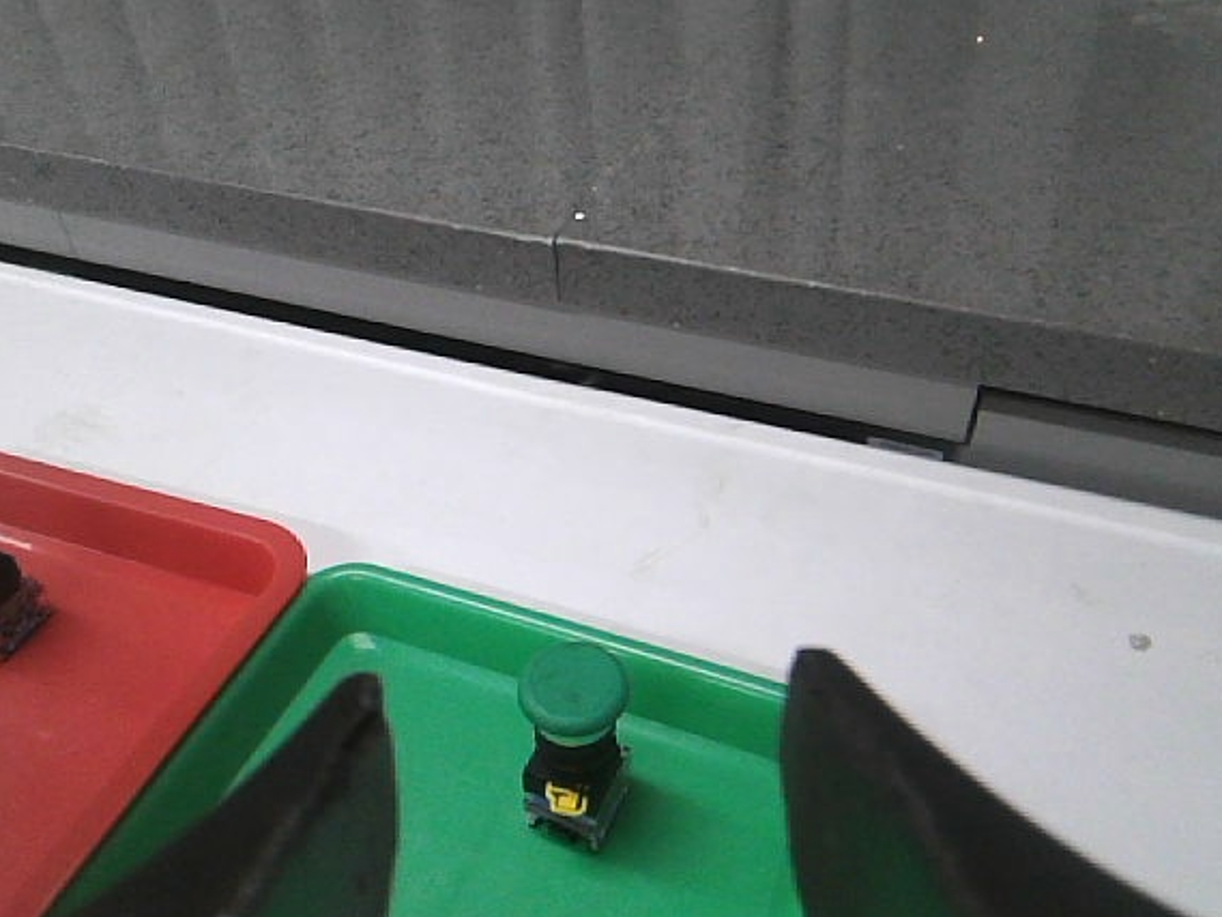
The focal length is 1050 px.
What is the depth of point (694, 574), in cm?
50.3
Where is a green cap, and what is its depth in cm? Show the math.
Location: (574, 690)
Edge pixels: (529, 662), (615, 719)
Apparent size = √((615 − 529)² + (719 − 662)²) = 103 px
Actual size ≈ 3.6 cm
Depth = focal length × actual size ÷ apparent size = 1050 × 3.6 ÷ 103 = 36.7 cm
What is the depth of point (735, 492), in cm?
54.5
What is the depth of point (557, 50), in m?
0.751
